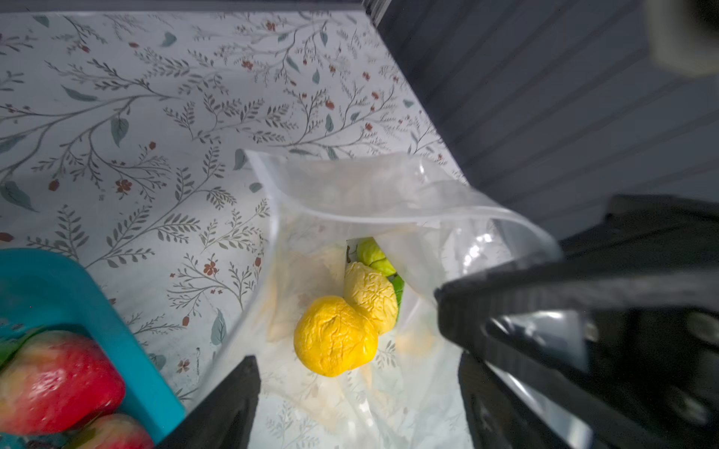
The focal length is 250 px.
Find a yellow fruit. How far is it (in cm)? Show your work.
Pixel: (335, 335)
Edge pixels: (303, 315), (362, 364)
Apparent size = √((362 - 303)² + (364 - 315)²) = 77 px
Actual size ≈ 5.9 cm
Depth = focal length · actual size / apparent size = 250 · 5.9 / 77 = 19.2 cm
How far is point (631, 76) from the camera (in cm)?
35.8
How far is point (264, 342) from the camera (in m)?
0.274
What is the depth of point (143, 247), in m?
0.248
